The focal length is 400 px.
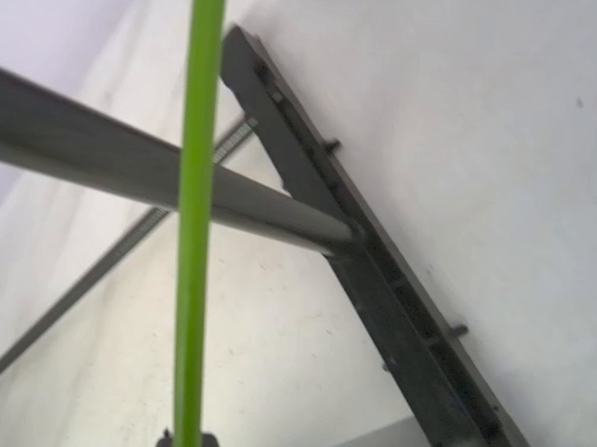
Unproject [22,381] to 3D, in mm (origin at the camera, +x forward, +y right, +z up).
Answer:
(352, -280, -154)

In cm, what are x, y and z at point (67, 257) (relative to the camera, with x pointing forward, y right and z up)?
(34.8, -22.3, -3.1)

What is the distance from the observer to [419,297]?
0.191 meters

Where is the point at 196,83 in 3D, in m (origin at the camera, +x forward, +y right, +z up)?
(0.060, -0.016, 0.020)

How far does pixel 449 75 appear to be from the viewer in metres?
0.220

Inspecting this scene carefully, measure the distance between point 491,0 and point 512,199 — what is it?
0.291 ft

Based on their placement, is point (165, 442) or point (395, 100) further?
point (395, 100)

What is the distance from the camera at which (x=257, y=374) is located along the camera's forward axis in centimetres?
23.8

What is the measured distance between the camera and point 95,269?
0.972 feet

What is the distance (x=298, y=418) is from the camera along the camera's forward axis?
223 millimetres

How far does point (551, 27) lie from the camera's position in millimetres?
207

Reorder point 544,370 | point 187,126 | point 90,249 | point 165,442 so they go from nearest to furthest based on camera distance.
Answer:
point 187,126 → point 165,442 → point 544,370 → point 90,249

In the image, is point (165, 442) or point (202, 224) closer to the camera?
point (202, 224)

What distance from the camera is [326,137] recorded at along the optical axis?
24.3 cm

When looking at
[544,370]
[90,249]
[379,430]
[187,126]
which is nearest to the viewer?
[187,126]

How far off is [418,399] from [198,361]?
134 millimetres

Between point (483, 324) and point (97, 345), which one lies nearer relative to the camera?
point (483, 324)

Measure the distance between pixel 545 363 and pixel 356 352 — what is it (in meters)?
0.071

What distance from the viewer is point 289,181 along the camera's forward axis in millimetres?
222

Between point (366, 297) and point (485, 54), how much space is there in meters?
0.117

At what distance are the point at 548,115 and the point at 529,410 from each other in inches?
4.34

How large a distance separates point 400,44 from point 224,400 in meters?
0.211

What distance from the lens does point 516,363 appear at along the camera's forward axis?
188 mm
